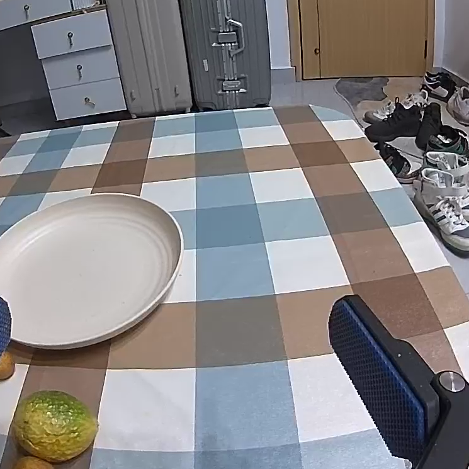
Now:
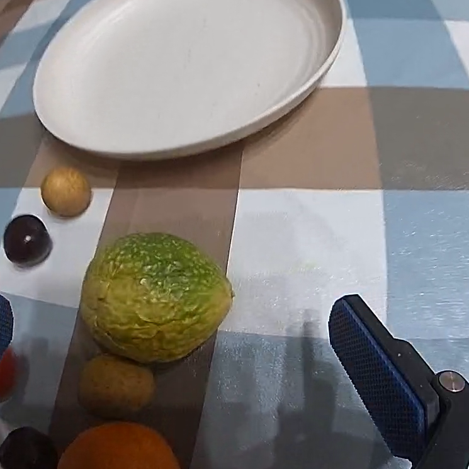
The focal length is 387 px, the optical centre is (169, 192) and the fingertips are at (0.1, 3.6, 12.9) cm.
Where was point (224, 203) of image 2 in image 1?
[97, 377]
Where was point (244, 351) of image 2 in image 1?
[109, 459]
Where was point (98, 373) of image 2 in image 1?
[22, 466]
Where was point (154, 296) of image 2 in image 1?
[54, 421]
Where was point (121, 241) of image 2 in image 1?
[34, 394]
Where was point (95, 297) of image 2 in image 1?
[22, 421]
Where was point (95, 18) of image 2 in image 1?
[18, 237]
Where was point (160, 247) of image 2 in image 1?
[57, 397]
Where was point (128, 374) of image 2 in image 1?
[40, 466]
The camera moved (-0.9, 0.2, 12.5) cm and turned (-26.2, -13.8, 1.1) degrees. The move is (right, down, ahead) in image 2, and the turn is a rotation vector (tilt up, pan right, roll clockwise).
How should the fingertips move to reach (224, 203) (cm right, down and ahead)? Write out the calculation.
Same point in image 1: (97, 377)
Lens distortion: too large to triangulate
Depth ~ 18.2 cm
Right of the camera = (x - centre x) * depth / focal length = (224 - 169) * 18.2 / 387 = 2.6 cm
Down from the camera = (y - centre y) * depth / focal length = (203 - 192) * 18.2 / 387 = 0.5 cm
Offset = (right, down, depth) - fingertips = (2.6, 0.5, 18.2) - (0.1, 3.6, 12.9) = (2.5, -3.1, 5.3) cm
Would the fingertips close on that exact spot? no
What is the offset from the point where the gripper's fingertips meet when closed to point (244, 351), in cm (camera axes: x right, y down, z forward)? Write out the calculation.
Same point in image 1: (109, 459)
Lens distortion: too large to triangulate
Depth ~ 14.4 cm
Right of the camera ~ 3.0 cm
Down from the camera ~ 6.4 cm
Offset = (right, down, depth) - fingertips = (3.0, 6.4, 14.4) - (0.1, 3.6, 12.9) = (2.9, 2.8, 1.5) cm
Would the fingertips close on that exact spot? no
